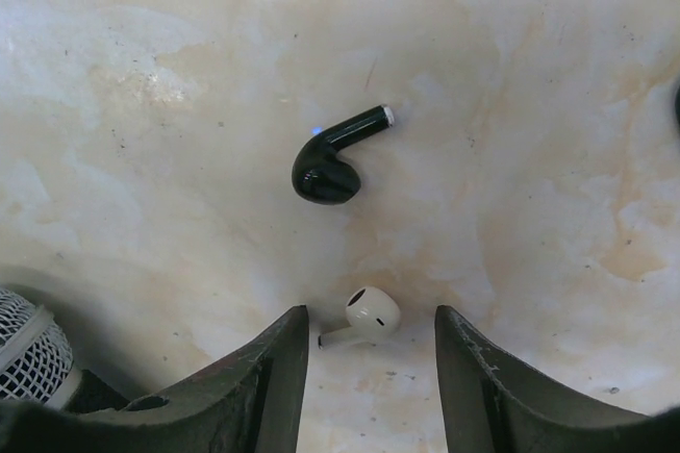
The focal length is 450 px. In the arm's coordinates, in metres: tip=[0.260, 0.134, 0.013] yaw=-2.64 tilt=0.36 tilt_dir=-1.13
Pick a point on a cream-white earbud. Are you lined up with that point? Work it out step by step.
Cream-white earbud: pixel (373, 309)
Where the gripper would land: (372, 315)
Gap right in the picture ~ 0.000 m
Gap up in the picture ~ 0.004 m
Picture right, in the arm's axes = (cos(yaw), sin(yaw)) = (cos(-2.64), sin(-2.64)) = (-0.877, -0.481)
Picture up, in the arm's axes = (-sin(yaw), cos(yaw)) = (0.481, -0.877)
Move = gap right * picture right + gap up * picture up = 0.000 * (-0.877, -0.481) + 0.004 * (0.481, -0.877) = (0.002, -0.004) m
Target = tip + move = (0.260, 0.134) + (0.002, -0.004) = (0.262, 0.130) m
Length of the move = sqrt(0.002**2 + (-0.004)**2) = 0.004 m
Lined up (within 0.02 m)? 0.004 < 0.02, so yes
